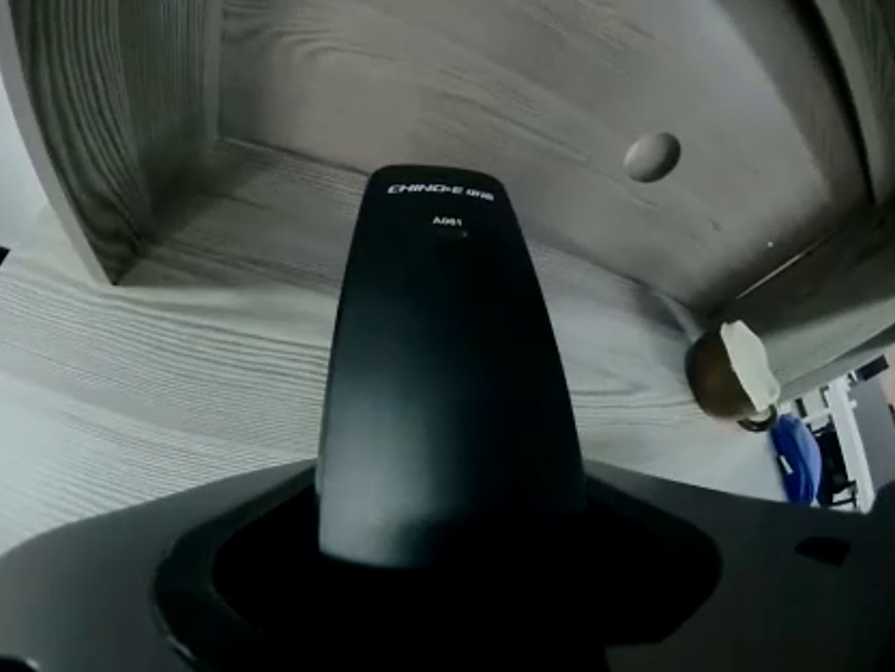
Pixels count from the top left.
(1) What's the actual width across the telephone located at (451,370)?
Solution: 7.4 centimeters wide.
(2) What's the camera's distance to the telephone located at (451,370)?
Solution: 9.6 centimeters, roughly.
